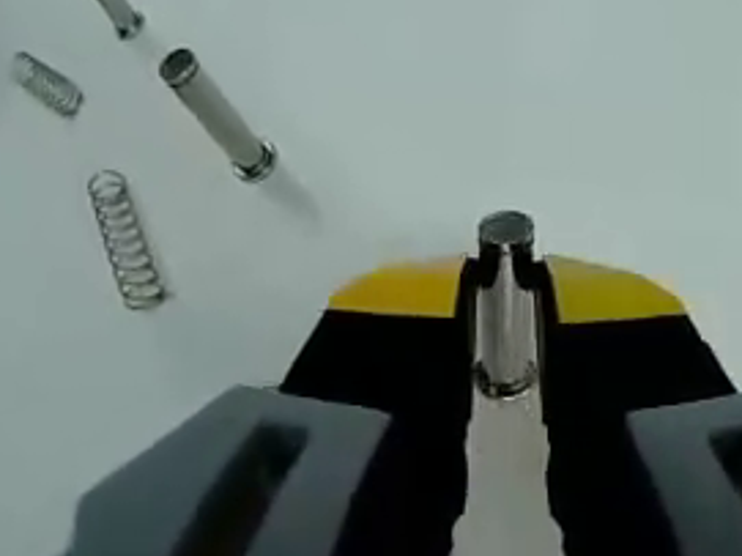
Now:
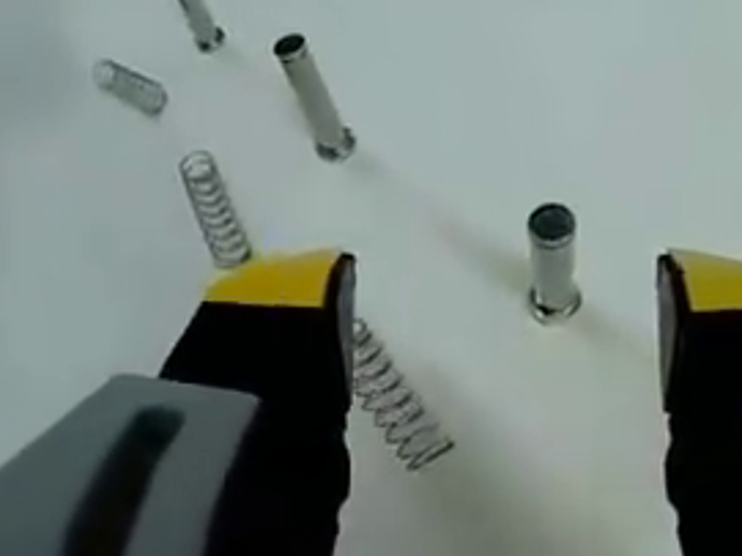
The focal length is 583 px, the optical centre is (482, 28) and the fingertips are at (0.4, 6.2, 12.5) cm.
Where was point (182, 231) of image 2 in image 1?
[95, 257]
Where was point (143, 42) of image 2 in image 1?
[63, 29]
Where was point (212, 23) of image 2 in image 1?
[129, 7]
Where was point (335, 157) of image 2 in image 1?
[254, 175]
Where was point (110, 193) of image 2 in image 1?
[28, 211]
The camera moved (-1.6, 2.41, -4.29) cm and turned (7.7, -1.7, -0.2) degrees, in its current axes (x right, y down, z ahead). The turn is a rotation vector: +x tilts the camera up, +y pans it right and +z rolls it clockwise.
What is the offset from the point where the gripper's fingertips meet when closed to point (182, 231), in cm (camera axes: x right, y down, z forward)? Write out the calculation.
Match in image 1: (95, 257)
Lens distortion: too large to triangulate
Estimated depth ≈ 20.0 cm
Right of the camera ≈ -12.0 cm
Down from the camera ≈ 8.1 cm
From the fingertips = (right, down, depth) − fingertips = (-12.0, 8.1, 20.0) − (0.4, 6.2, 12.5) = (-12.4, 1.9, 7.5) cm
Between the fingers? no
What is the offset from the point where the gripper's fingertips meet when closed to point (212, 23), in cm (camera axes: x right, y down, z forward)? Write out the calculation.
Match in image 1: (129, 7)
Lens distortion: too large to triangulate
Estimated depth ≈ 28.4 cm
Right of the camera ≈ -14.3 cm
Down from the camera ≈ -0.3 cm
From the fingertips = (right, down, depth) − fingertips = (-14.3, -0.3, 28.4) − (0.4, 6.2, 12.5) = (-14.7, -6.5, 15.9) cm
Between the fingers? no
